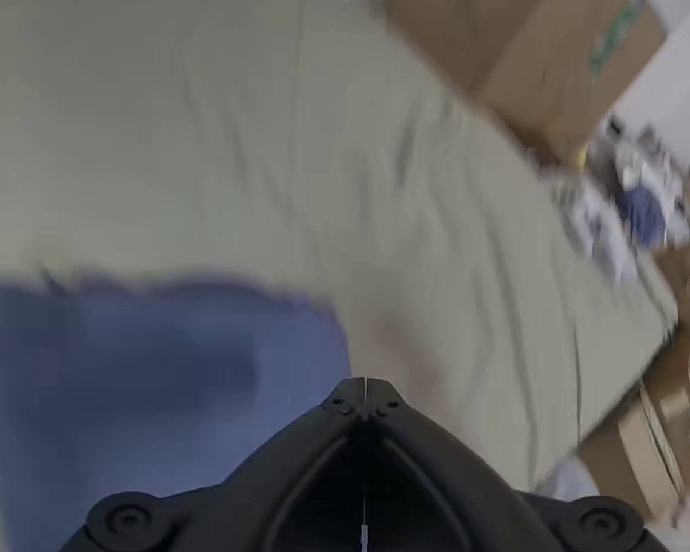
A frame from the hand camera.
The image puts point <209, 110> at a depth of 283 mm.
The image puts point <600, 263> at a depth of 488 mm.
The image puts point <172, 152> at a depth of 248 mm.
